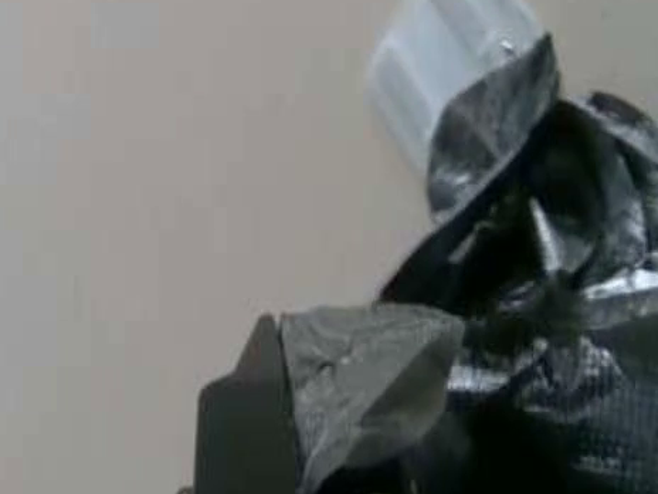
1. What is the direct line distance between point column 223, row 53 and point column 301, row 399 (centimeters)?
16.5 centimeters
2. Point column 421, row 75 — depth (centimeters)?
20.0 centimeters
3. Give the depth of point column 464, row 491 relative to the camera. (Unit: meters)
0.112 meters
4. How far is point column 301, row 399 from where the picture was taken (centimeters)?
11.8 centimeters
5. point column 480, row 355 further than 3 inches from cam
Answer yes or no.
yes
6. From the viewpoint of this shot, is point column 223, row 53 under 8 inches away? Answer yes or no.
no
